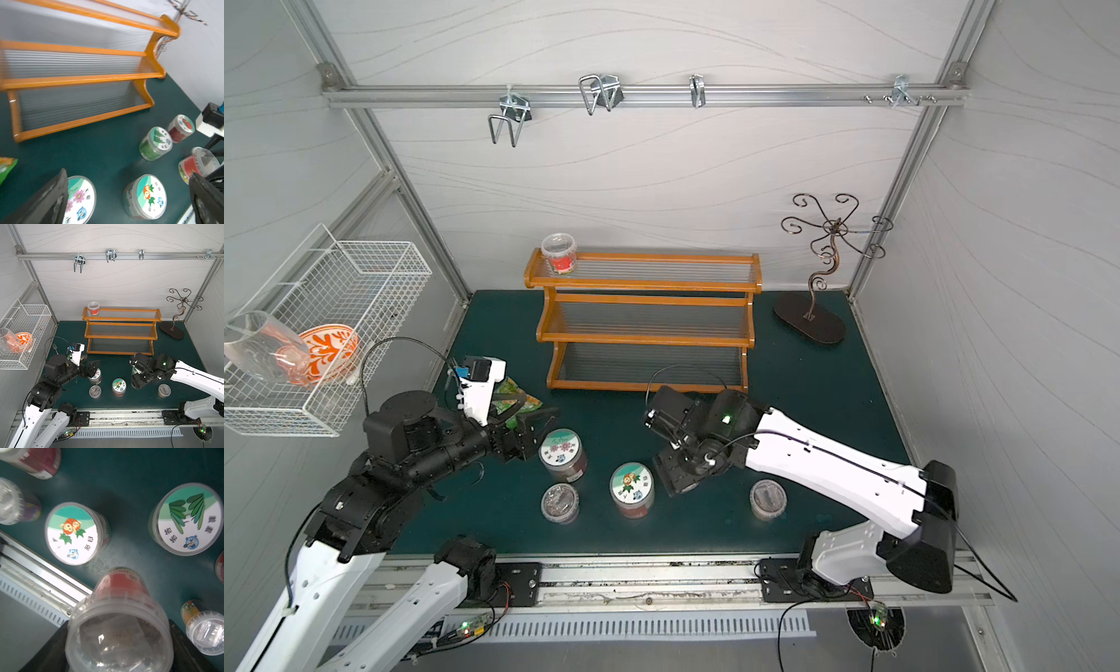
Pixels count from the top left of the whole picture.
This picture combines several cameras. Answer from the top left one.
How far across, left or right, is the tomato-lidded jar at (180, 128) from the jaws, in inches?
right by 7.6 inches
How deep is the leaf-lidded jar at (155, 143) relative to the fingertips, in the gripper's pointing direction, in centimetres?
approx. 23.5 centimetres
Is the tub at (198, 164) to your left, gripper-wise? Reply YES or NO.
NO
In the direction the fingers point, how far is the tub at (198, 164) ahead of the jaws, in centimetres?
approx. 12.2 centimetres
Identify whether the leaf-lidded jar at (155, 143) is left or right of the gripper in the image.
right
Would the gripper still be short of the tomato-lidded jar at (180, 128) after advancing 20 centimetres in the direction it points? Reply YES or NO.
YES
